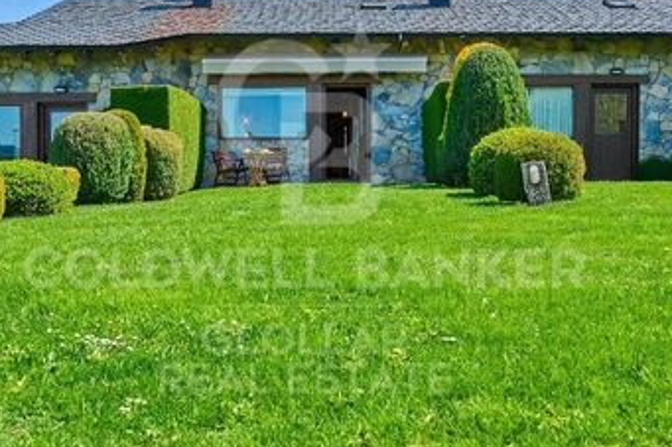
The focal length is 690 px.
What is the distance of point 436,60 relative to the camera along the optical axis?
14793 millimetres

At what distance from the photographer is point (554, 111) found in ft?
49.4

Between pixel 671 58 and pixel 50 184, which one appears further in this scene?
pixel 671 58

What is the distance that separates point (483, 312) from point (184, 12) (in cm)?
1481

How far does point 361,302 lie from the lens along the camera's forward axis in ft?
14.0

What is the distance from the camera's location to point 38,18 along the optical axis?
17.6 m

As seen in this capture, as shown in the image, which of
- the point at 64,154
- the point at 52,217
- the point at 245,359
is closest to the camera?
the point at 245,359

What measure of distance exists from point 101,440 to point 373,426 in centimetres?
104

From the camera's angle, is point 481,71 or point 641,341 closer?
point 641,341

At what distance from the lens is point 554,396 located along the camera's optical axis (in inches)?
116

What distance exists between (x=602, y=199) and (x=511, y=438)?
22.8 feet

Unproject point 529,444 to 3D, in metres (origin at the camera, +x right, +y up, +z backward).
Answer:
(0.71, -0.81, -2.58)

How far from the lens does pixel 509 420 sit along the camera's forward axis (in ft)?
9.03

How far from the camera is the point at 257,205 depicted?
938 centimetres

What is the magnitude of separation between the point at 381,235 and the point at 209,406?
3829 mm

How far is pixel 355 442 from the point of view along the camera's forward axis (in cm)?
263

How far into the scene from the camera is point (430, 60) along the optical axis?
14.8 metres

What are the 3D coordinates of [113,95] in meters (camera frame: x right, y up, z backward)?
(-4.04, 2.32, -12.23)

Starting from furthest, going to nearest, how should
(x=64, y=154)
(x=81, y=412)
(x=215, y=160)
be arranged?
(x=215, y=160)
(x=64, y=154)
(x=81, y=412)

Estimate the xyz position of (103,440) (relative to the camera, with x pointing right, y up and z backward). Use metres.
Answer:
(-0.88, -0.82, -2.58)

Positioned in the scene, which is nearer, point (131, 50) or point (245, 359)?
point (245, 359)

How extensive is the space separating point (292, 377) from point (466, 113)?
8665mm

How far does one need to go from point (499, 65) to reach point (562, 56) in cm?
460
